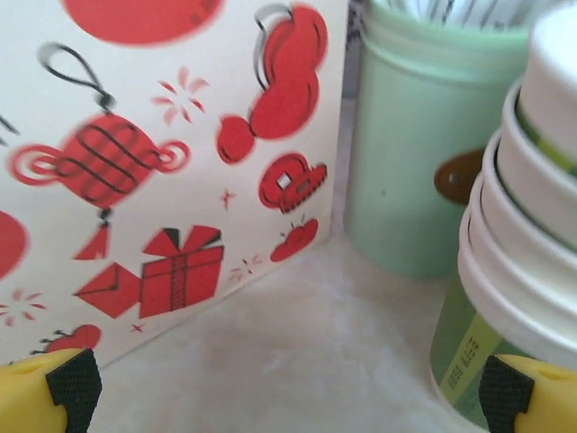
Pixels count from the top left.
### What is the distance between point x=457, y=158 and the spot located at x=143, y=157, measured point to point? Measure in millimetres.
145 mm

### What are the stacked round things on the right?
A stack of paper cups

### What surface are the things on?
They are on a pale, light-coloured, smooth-looking surface.

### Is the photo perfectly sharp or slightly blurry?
Blurry

